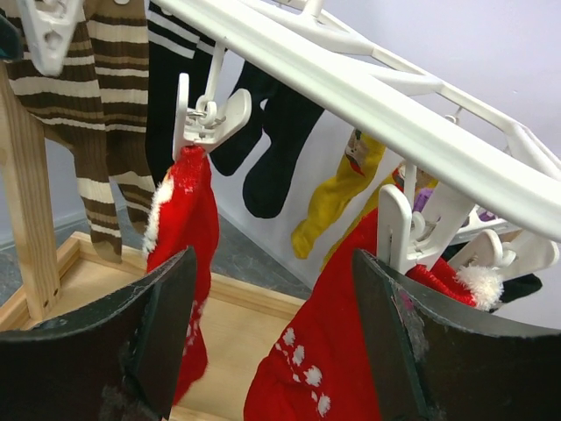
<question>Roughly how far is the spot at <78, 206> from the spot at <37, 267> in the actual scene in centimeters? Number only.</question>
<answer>28.3</answer>
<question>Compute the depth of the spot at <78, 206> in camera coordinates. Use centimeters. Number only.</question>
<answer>68.3</answer>
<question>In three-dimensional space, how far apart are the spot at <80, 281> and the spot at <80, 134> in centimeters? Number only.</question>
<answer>31.2</answer>
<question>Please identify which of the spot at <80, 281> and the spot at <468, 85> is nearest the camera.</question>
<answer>spot at <468, 85></answer>
